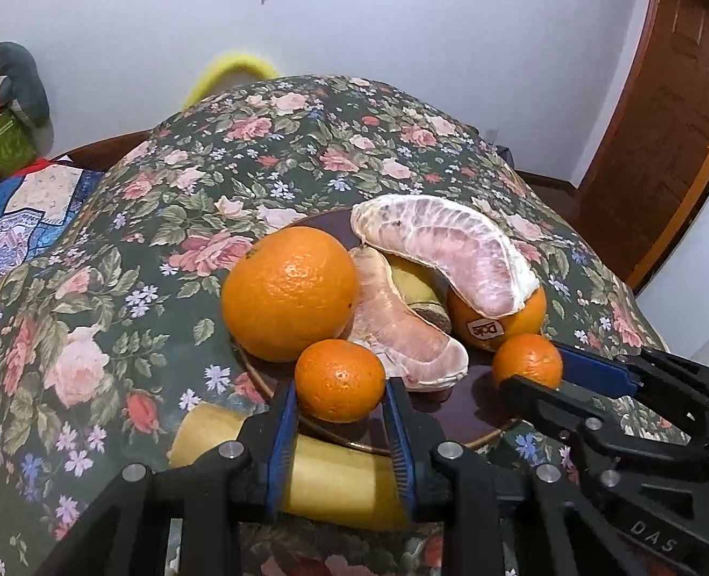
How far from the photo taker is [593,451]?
8.2 cm

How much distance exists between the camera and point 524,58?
1201mm

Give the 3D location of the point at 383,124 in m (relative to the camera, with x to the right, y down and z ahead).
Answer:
(0.046, -0.250, 0.462)

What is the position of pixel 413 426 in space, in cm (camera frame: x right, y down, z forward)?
(1.7, 4.0, 8.8)

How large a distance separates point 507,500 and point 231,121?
501 mm

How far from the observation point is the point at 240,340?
0.455 ft

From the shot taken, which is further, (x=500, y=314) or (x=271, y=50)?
(x=271, y=50)

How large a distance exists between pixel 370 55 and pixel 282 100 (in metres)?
0.990

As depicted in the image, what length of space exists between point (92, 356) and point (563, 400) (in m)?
0.227

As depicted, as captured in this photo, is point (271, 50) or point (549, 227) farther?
point (271, 50)

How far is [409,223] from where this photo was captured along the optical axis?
0.185 m

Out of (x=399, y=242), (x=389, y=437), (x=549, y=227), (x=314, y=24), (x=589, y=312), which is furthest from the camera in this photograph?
(x=314, y=24)

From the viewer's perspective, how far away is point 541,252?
0.925 ft

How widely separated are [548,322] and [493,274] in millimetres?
105

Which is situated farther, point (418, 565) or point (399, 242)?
point (399, 242)

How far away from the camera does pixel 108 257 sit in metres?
0.179

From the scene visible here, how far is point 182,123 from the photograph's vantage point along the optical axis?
0.433 metres

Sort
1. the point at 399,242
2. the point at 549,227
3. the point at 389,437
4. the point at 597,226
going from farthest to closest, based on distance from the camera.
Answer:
1. the point at 597,226
2. the point at 549,227
3. the point at 399,242
4. the point at 389,437

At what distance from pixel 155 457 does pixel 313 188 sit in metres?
0.287

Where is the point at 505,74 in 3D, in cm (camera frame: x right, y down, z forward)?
(75.7, -107.5, 127.4)

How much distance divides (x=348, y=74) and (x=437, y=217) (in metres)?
1.318

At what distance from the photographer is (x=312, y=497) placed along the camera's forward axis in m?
0.106

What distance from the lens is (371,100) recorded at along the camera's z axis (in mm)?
495
